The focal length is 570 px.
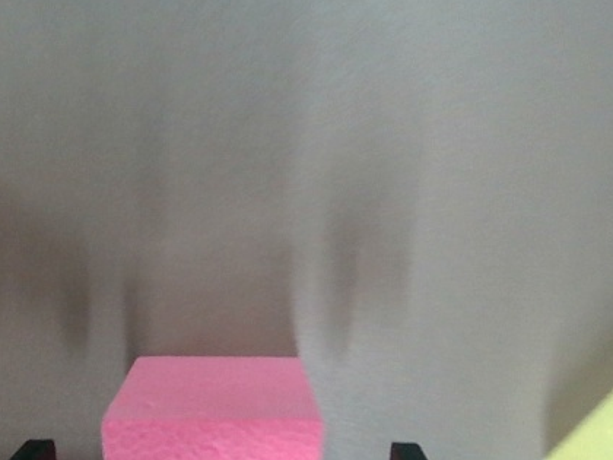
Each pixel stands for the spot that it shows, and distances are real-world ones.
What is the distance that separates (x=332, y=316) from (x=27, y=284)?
0.110 metres

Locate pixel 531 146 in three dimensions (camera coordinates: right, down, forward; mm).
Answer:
(80, -29, 210)

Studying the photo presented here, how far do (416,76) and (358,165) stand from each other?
3.7cm

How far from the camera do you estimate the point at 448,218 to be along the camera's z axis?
0.683 ft

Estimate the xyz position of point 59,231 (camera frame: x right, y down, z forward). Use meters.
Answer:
(-0.087, 0.000, 0.193)

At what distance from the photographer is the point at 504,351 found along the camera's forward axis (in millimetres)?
214

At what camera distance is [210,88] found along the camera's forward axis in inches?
7.69

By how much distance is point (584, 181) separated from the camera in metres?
0.213

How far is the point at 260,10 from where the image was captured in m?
0.196

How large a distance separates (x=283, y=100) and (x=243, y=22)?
29 mm

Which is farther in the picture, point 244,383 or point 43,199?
point 43,199

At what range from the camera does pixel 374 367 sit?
209 millimetres

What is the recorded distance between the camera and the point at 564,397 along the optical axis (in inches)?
8.58

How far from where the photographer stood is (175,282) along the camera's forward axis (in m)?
0.199

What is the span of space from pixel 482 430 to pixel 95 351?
0.147m

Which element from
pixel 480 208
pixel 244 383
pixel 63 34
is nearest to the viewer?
pixel 244 383

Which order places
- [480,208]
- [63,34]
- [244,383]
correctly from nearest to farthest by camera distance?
[244,383]
[63,34]
[480,208]

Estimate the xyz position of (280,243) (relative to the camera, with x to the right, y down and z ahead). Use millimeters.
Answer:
(-9, 5, 202)

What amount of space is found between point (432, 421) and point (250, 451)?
9.9 centimetres

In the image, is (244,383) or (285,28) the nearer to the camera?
(244,383)

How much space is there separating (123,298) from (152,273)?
1.4 cm

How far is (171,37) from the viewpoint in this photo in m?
0.193

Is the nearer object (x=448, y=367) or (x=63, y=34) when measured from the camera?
(x=63, y=34)
